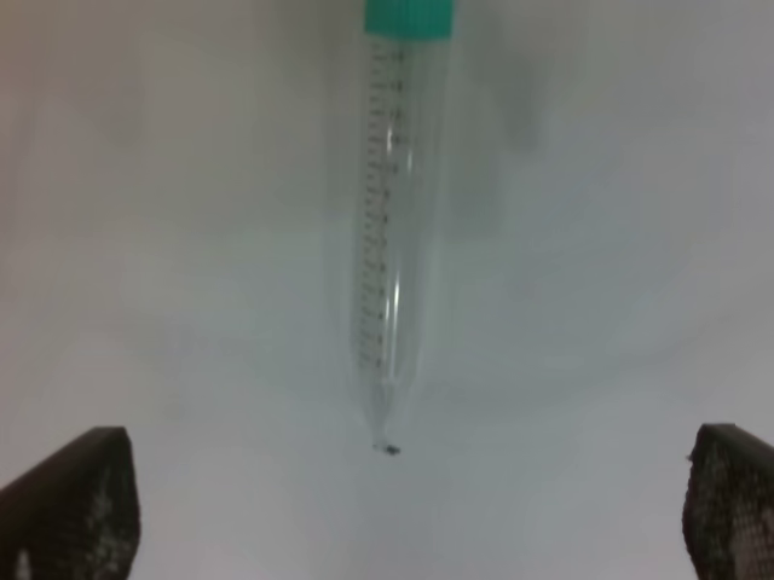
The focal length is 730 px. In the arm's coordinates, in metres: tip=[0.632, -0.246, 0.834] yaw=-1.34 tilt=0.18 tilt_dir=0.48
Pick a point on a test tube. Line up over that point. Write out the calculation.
Test tube: at (393, 242)
Where the gripper would land: (401, 327)
Offset right in the picture ≈ -0.004 m
Offset up in the picture ≈ 0.024 m
Picture right, in the arm's axes = (cos(yaw), sin(yaw)) = (cos(-1.34), sin(-1.34)) = (0.229, -0.973)
Picture up, in the arm's axes = (-sin(yaw), cos(yaw)) = (0.973, 0.229)
Move = offset right × picture right + offset up × picture up = -0.004 × (0.229, -0.973) + 0.024 × (0.973, 0.229) = (0.022, 0.009) m
New position = tip + move = (0.632, -0.246) + (0.022, 0.009) = (0.654, -0.237) m
Length of the move = √(0.022² + 0.009²) = 0.024 m
Lined up to begin with (within 0.02 m)? 0.024 ≥ 0.02, so no
